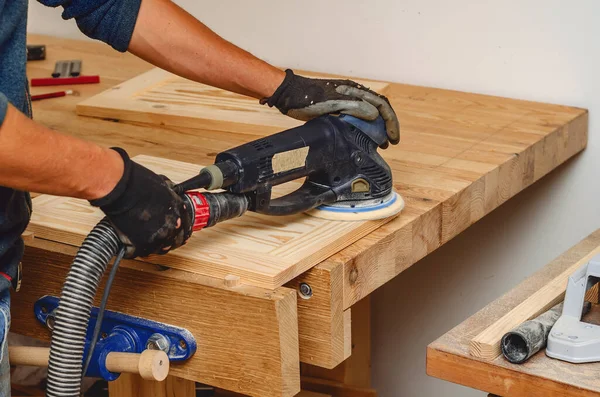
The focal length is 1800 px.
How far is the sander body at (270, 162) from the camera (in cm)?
273.7
